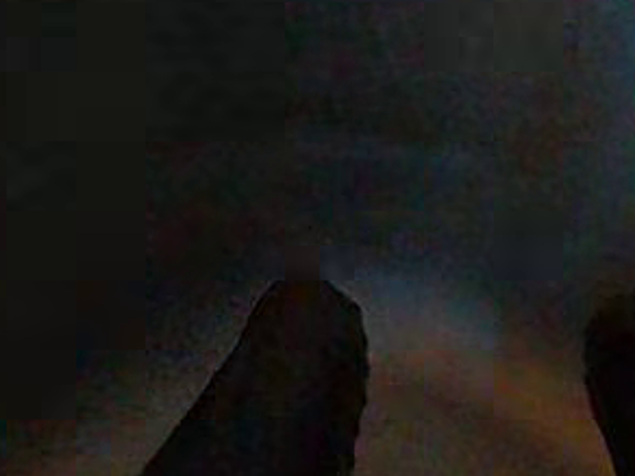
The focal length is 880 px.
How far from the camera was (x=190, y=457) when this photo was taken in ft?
0.229

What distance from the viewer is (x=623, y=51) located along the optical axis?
9.79 inches

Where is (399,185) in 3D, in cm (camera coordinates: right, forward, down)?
(2.6, 27.1, -1.6)

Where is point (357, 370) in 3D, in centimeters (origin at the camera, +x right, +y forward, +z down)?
(0.4, 9.3, 1.4)

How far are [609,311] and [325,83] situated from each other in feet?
0.511

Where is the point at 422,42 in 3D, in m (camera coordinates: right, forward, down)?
(0.030, 0.247, -0.056)

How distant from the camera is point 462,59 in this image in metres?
0.252

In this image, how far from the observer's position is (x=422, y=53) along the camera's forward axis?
248 millimetres

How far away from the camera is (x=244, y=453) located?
6.9 cm

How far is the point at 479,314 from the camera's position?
0.305 m

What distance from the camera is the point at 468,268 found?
0.293 m

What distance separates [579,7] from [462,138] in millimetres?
52

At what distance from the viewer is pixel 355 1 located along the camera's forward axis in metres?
0.233

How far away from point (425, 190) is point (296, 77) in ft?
0.204

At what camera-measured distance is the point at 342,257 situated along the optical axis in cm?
28.3
